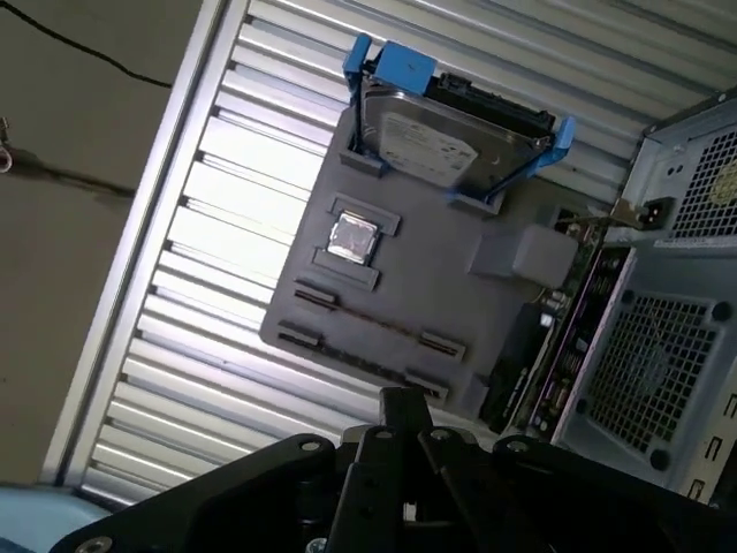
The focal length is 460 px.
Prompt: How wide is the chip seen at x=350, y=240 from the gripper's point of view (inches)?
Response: 1.4 in

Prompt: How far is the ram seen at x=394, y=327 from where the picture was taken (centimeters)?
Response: 37.1 cm

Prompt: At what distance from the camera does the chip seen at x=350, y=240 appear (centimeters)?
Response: 35.9 cm

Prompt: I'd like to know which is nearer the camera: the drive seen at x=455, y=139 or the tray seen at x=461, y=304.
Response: the drive

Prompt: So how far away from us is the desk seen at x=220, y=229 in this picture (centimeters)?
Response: 37.7 cm

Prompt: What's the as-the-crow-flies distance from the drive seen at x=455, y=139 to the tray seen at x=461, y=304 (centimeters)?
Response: 15.7 cm

